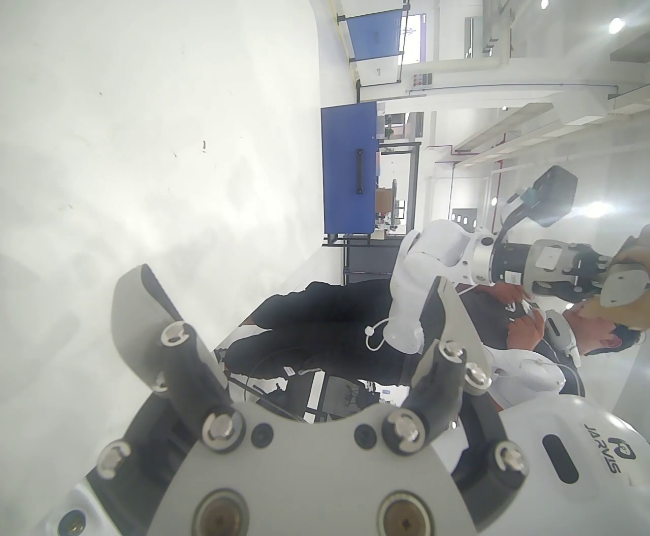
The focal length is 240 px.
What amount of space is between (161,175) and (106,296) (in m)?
0.102

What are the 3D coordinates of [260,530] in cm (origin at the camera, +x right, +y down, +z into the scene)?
(-1.1, 5.1, 4.4)

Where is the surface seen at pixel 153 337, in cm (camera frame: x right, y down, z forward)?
(-5.3, 2.3, 7.8)

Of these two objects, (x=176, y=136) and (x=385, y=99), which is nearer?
(x=176, y=136)

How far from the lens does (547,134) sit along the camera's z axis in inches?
198.08

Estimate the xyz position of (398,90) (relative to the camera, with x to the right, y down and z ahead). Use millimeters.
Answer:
(1874, -4006, 5311)

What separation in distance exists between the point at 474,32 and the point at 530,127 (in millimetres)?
2566

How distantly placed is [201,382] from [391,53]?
20.443 ft

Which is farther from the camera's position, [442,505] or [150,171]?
[150,171]

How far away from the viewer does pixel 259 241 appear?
1.182 ft

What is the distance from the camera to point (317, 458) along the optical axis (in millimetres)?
55

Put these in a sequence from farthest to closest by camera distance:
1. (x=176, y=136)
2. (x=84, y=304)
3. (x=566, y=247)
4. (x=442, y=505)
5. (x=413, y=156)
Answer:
1. (x=413, y=156)
2. (x=566, y=247)
3. (x=176, y=136)
4. (x=84, y=304)
5. (x=442, y=505)

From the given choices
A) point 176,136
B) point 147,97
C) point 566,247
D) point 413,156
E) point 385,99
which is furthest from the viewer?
point 385,99

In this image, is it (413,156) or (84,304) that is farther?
(413,156)

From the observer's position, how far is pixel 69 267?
13.2 cm

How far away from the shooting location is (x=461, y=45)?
4908mm

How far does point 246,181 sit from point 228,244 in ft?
0.304

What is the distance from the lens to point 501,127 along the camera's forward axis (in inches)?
233.42

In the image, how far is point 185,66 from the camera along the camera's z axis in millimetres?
208

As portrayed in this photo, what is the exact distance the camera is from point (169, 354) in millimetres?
73

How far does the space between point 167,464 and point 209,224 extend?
222 millimetres

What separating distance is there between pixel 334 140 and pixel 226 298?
0.664 meters

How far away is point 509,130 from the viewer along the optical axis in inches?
233.98
